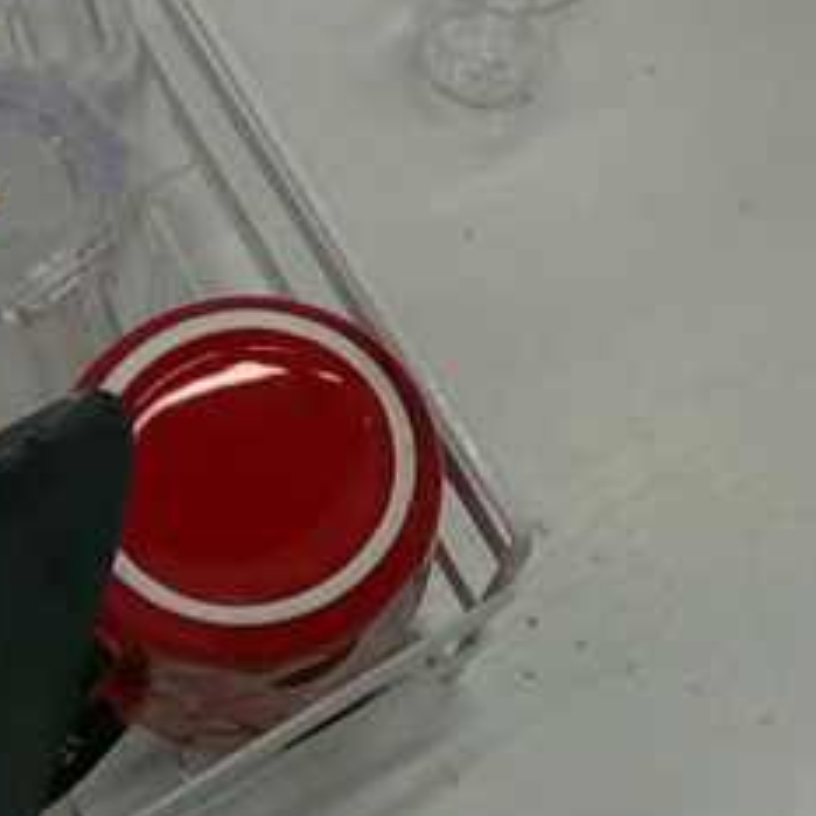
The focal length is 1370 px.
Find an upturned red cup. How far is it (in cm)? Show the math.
Pixel: (260, 495)
Edges: (257, 294), (281, 721)
Apparent size = √((281 − 257)² + (721 − 294)²) = 428 px
True size ≈ 9.3 cm
Depth = focal length × true size ÷ apparent size = 1370 × 9.3 ÷ 428 = 29.8 cm
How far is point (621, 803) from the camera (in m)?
0.388
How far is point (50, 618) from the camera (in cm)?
12.9
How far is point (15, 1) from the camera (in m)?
0.327
